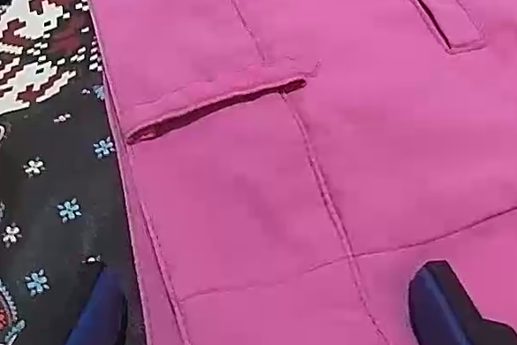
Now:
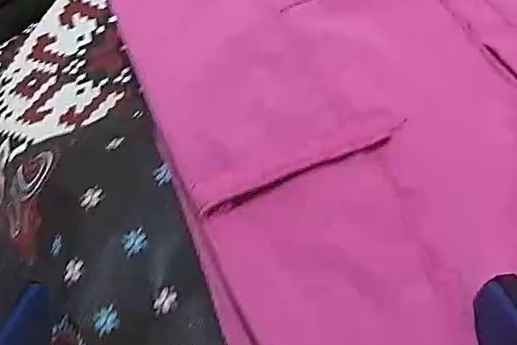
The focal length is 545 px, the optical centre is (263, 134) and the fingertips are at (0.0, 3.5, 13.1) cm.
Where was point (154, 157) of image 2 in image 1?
[101, 129]
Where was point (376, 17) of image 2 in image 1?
out of view
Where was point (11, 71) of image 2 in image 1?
out of view
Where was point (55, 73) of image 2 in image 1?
[19, 55]
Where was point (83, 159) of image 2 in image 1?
[30, 130]
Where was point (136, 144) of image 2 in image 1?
[81, 120]
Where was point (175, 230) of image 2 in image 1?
[106, 199]
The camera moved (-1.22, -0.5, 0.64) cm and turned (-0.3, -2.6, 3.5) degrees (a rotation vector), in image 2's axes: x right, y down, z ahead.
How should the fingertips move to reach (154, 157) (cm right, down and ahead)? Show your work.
Same point in image 1: (101, 129)
Lens distortion: too large to triangulate
Estimated depth ≈ 15.4 cm
Right of the camera = (x − centre x) × depth / focal length = (154 − 263) × 15.4 / 545 = -3.1 cm
Down from the camera = (y − centre y) × depth / focal length = (157 − 134) × 15.4 / 545 = 0.6 cm
From the fingertips = (right, down, depth) − fingertips = (-3.1, 0.6, 15.4) − (0.0, 3.5, 13.1) = (-3.1, -2.9, 2.3) cm
Would the fingertips close on that exact spot? no
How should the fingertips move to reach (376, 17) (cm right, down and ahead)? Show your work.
Same point in image 1: out of view, so can't triangulate
Estimated depth ≈ 15.6 cm
Right of the camera ≈ 3.4 cm
Down from the camera ≈ -3.4 cm
From the fingertips = (right, down, depth) − fingertips = (3.4, -3.4, 15.6) − (0.0, 3.5, 13.1) = (3.4, -6.9, 2.5) cm
Would the fingertips close on that exact spot? no
